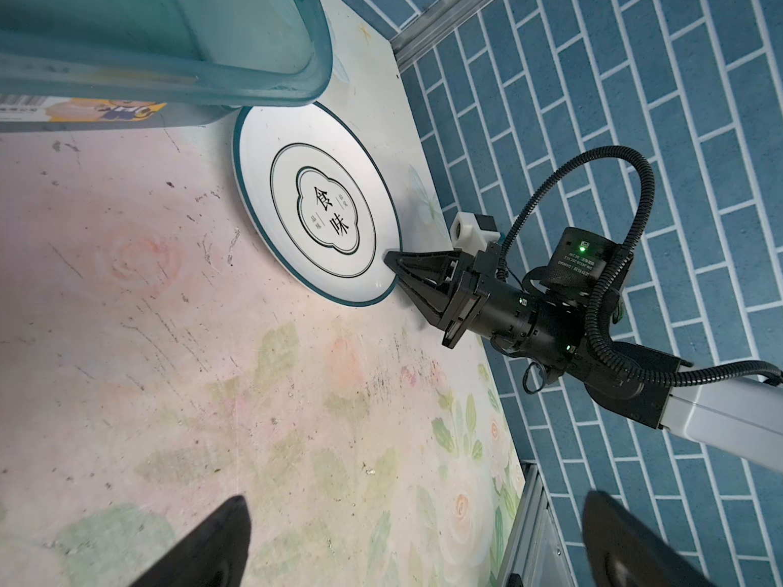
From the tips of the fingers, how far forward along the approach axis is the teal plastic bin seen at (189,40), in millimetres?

224

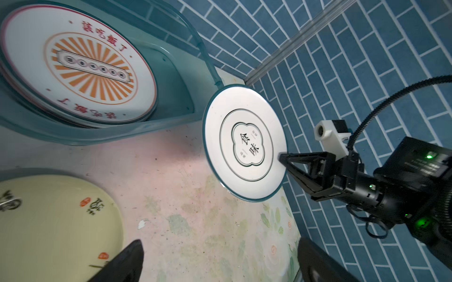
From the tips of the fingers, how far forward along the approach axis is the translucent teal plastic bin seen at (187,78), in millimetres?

409

